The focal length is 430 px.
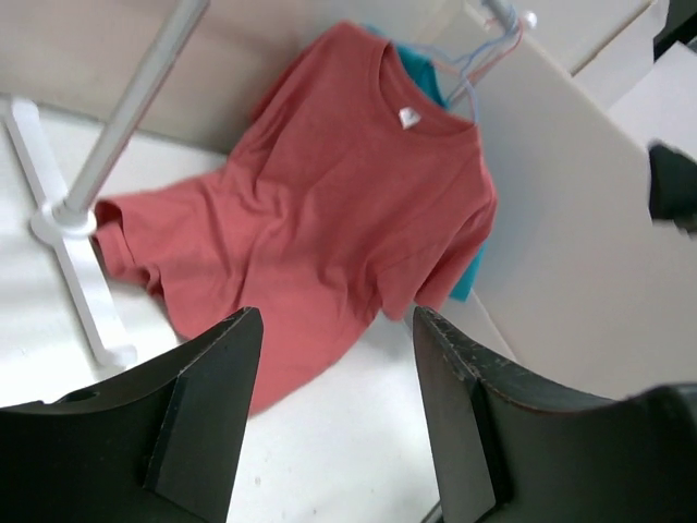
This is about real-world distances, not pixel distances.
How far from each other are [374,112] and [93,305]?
484 millimetres

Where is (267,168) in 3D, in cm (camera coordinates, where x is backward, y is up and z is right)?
(-74.1, 17.3, -14.6)

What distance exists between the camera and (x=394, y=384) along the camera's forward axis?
75.1 cm

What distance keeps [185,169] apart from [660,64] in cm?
190.1

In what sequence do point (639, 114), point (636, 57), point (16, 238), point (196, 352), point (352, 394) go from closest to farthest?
point (196, 352), point (16, 238), point (352, 394), point (636, 57), point (639, 114)

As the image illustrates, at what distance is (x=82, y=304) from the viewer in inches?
17.32

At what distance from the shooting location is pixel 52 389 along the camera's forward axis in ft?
1.274

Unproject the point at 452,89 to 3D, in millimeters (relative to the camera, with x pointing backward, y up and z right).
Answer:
(-717, 300, 171)

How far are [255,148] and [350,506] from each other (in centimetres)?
57.6

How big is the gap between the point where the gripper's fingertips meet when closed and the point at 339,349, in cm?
55.3

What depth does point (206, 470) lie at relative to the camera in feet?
0.308

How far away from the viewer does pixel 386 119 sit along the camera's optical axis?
67.9 cm

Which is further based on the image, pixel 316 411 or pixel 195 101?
pixel 195 101

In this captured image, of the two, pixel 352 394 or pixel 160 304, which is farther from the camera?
pixel 352 394

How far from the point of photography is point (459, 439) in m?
0.087

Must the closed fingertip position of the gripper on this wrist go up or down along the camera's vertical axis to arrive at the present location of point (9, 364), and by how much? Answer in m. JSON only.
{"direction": "down", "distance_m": 0.070}

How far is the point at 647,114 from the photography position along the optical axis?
5.610ft

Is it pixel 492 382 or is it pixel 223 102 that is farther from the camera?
pixel 223 102

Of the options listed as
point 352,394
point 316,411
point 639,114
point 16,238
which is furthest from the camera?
point 639,114

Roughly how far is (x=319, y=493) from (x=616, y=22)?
1.598 metres

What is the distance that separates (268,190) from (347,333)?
0.933 feet

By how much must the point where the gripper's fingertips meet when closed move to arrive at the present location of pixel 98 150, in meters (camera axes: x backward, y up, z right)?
(-0.271, 0.132, -0.246)

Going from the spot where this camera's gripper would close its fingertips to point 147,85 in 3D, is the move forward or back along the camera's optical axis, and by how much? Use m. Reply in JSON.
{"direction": "forward", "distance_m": 0.232}

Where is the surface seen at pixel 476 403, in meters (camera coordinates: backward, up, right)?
(-0.075, -0.024, 0.022)

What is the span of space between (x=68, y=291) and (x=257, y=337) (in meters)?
0.412

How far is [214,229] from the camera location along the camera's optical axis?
2.130 feet

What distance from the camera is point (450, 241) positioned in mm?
681
